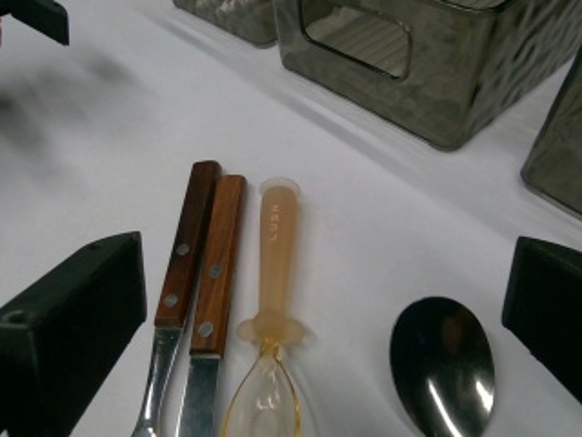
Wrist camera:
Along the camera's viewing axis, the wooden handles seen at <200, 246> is 0.189 metres out.
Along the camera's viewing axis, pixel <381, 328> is 0.159 metres out.
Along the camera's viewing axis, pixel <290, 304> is 0.171 metres out.
